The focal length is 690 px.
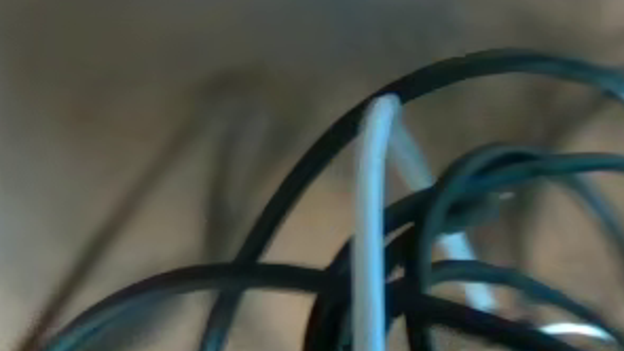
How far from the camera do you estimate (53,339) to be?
5.84 inches

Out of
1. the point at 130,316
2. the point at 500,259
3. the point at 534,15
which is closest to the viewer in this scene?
the point at 130,316

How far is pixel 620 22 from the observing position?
0.686 ft

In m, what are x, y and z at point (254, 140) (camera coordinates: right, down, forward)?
(-0.013, -0.008, 0.158)

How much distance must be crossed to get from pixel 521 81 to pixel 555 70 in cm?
1.2

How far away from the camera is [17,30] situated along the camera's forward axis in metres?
0.125

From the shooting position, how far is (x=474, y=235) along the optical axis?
0.206 m

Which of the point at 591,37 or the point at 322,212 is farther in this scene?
the point at 591,37

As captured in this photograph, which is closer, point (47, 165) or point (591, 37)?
point (47, 165)

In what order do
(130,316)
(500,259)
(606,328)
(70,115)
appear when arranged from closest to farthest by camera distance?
(70,115)
(130,316)
(500,259)
(606,328)

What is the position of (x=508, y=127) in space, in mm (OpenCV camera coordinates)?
(57, -14, 198)

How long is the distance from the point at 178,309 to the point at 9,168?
0.052m

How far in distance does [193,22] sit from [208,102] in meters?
0.018

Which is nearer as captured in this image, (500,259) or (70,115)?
(70,115)

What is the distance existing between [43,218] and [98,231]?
0.012 metres

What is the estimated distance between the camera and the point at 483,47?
18.4cm

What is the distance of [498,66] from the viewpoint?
0.609ft

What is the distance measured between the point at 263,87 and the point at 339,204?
0.039 metres

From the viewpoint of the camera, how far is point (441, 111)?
0.599 ft

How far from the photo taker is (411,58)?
172 mm

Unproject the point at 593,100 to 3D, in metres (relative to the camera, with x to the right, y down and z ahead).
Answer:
(0.088, -0.024, 0.212)

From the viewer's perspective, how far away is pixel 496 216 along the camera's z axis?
0.207m
